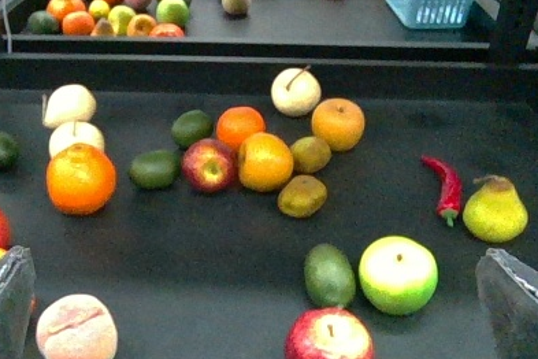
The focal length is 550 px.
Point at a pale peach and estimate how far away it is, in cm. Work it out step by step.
Position in the image: (75, 336)
Opposite edges: (42, 355), (112, 320)
Size in the image = sqrt((112 - 42)^2 + (355 - 320)^2) = 78 px
True size ≈ 7.1 cm
Distance from the camera = focal length * true size / size in the image = 550 * 7.1 / 78 = 50.1 cm
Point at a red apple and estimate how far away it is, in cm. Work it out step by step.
Position in the image: (329, 352)
Opposite edges: (285, 354), (374, 354)
Size in the image = 374 - 285 = 89 px
True size ≈ 8.1 cm
Distance from the camera = focal length * true size / size in the image = 550 * 8.1 / 89 = 50.1 cm
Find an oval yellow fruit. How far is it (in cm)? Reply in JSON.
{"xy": [264, 161], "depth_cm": 78.9}
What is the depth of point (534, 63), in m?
1.044
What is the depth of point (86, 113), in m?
0.970
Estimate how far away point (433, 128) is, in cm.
95.8
